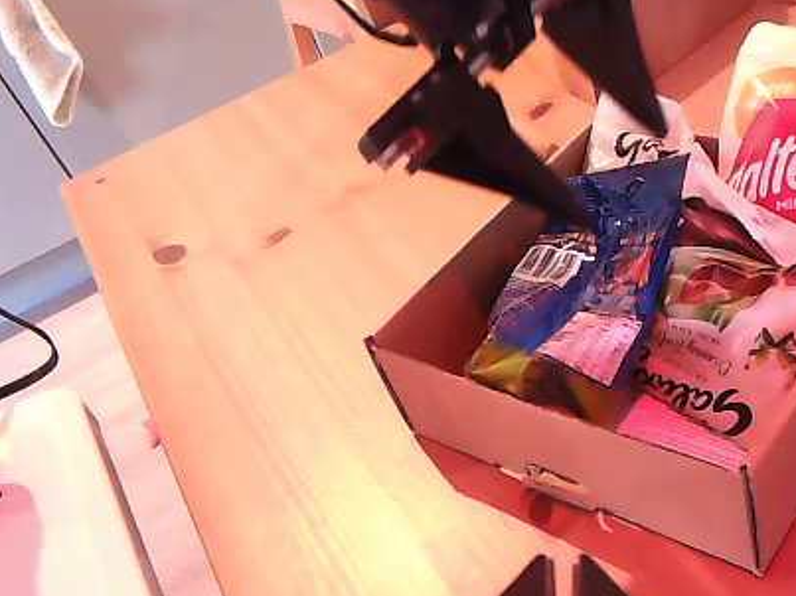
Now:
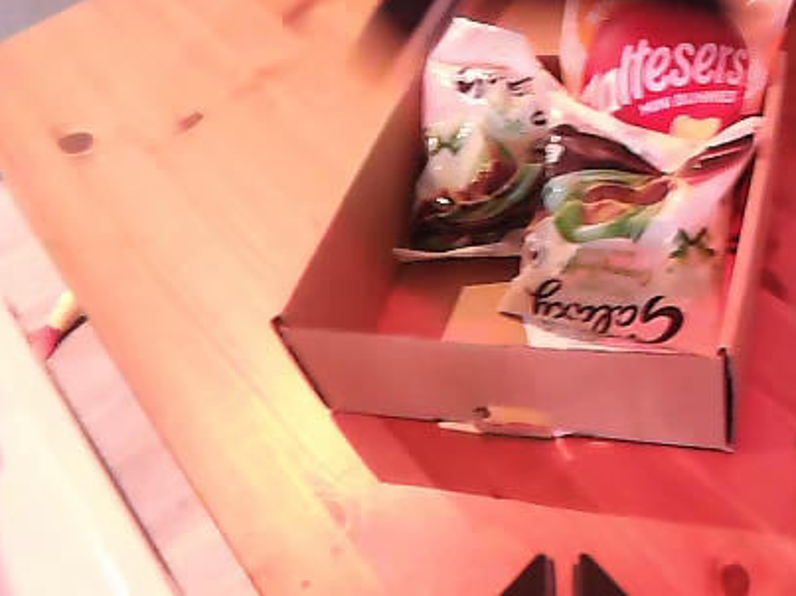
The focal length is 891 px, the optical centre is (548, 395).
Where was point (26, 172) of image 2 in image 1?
[120, 282]
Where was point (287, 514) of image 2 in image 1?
out of view
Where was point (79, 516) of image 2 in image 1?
out of view
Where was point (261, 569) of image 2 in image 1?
out of view
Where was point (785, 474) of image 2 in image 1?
out of view
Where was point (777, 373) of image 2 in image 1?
out of view
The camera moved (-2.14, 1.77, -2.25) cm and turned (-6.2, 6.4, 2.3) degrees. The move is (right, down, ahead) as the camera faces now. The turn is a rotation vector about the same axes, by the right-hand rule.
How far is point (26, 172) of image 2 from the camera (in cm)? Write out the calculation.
In image 1: (120, 282)
Lens distortion: small
Corrected for the turn = (120, 282) rotated by (6.2, -6.4, -2.3) degrees = (-27, 193)
Parallax in x = -27 - 26 = -53 px
Pixels from centre = -27 - 548 = -575 px
Depth = (focal length * move right - pixels from centre * move ahead) / parallax = (891 * (-2.14) - (-575) * (-2.25)) / (-53) = (-1906.74 - 1293.75) / (-53) = -3200.49 / (-53) = 60.4 cm
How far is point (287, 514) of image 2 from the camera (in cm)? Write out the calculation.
In image 1: out of view, so can't triangulate
Estimated depth ≈ 40.7 cm
